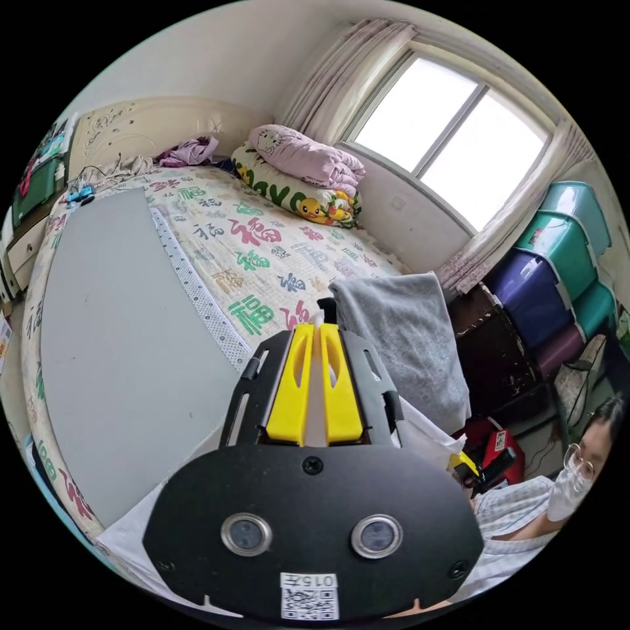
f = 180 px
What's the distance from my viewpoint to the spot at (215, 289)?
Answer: 451 millimetres
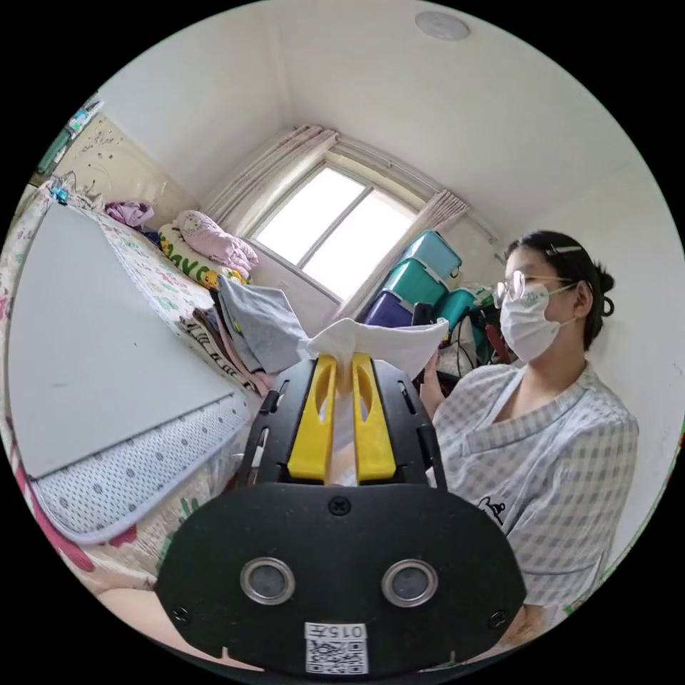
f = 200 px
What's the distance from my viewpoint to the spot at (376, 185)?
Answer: 2094 millimetres
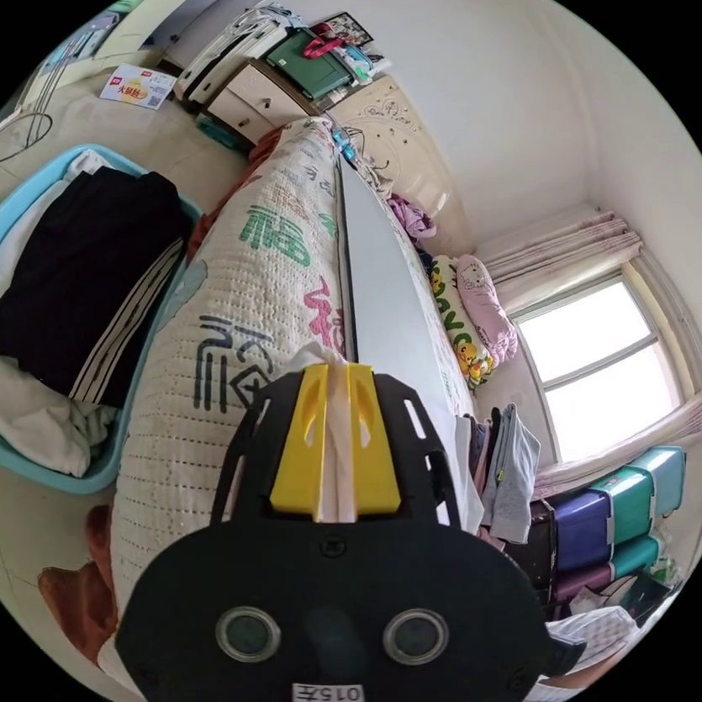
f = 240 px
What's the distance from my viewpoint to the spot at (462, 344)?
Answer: 1527 millimetres
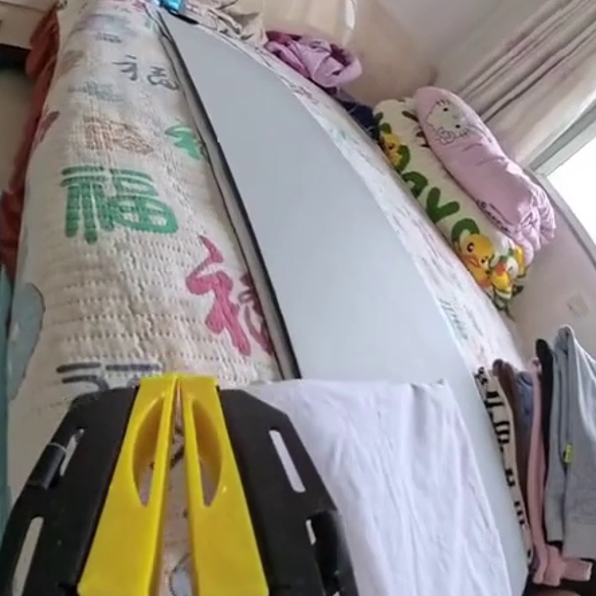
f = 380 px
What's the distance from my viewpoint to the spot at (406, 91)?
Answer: 2424 millimetres
